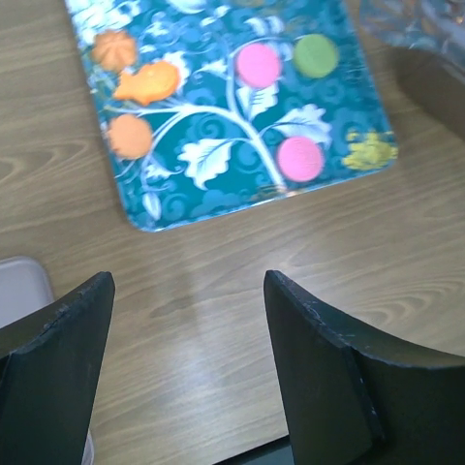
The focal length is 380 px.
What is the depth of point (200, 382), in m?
0.320
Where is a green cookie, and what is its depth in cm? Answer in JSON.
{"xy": [317, 57], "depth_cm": 37.1}
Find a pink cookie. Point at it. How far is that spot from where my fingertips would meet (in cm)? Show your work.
Where the fingertips would meet: pixel (187, 280), depth ~ 14.9 cm
Pink cookie: pixel (259, 63), depth ~ 36.5 cm
Forward = object depth - fingertip depth = 36.5 - 14.9 = 21.6 cm
Right of the fingertips ~ 6.7 cm
Down from the fingertips ~ -18.4 cm
Straight-line distance = sqrt(forward**2 + right**2 + down**2) = sqrt(21.6**2 + 6.7**2 + (-18.4)**2) = 29.2 cm
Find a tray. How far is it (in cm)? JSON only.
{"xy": [243, 138], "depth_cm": 35.4}
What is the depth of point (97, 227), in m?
0.328
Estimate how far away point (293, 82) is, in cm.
37.0
